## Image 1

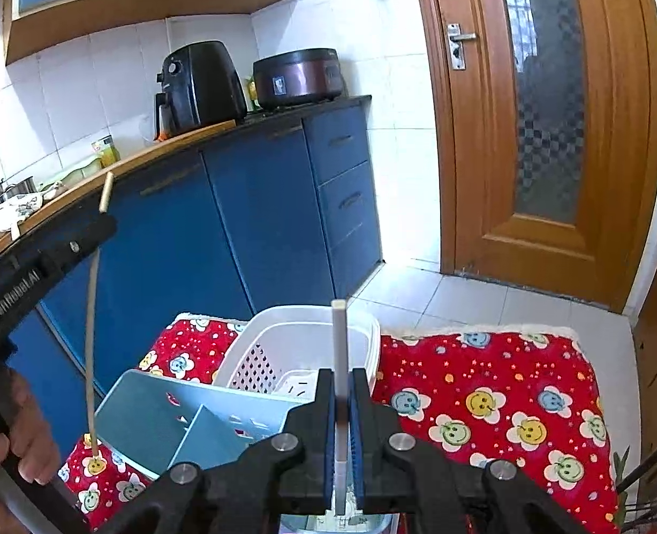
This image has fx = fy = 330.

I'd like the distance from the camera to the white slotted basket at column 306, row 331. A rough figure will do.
Roughly 13 inches from the viewpoint.

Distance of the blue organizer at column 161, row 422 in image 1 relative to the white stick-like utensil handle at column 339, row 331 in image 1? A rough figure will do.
It's about 8 inches.

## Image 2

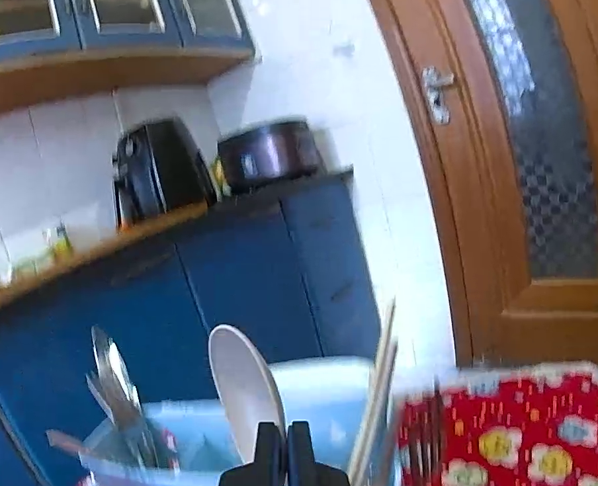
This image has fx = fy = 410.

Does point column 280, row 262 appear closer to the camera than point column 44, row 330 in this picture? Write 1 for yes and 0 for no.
0

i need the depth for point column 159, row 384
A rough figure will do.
About 29 inches.

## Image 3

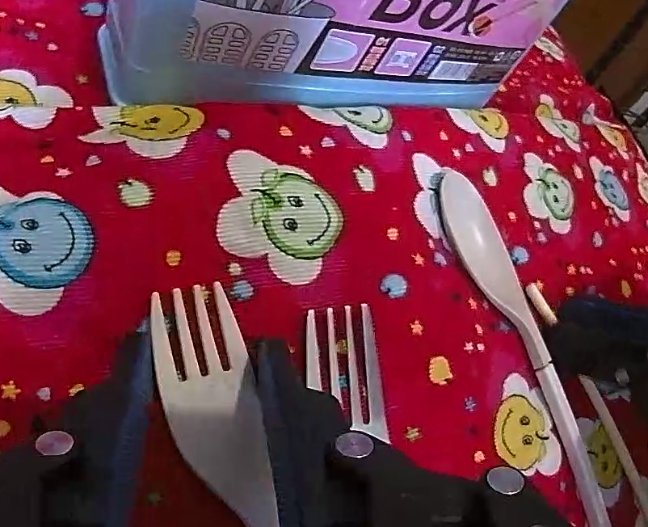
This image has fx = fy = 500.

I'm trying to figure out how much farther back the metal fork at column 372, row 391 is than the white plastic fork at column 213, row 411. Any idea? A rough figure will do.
The metal fork at column 372, row 391 is farther by 1 inch.

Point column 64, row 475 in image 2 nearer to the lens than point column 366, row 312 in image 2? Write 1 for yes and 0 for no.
1

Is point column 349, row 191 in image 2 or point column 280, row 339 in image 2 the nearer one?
Point column 280, row 339 in image 2 is closest.

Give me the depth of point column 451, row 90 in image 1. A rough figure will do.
It's roughly 39 inches from the lens.

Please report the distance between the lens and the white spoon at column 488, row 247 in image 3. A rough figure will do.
I'd estimate 7 inches.

